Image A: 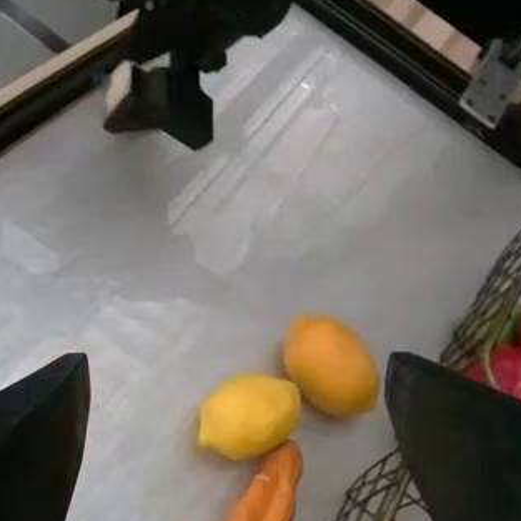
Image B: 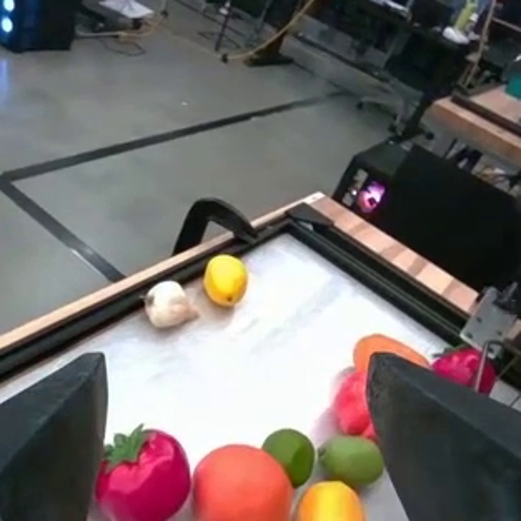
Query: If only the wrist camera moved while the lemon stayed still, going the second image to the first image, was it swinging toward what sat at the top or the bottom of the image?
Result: the top
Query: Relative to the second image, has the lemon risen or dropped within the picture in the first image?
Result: dropped
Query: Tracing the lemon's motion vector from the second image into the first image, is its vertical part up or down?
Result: down
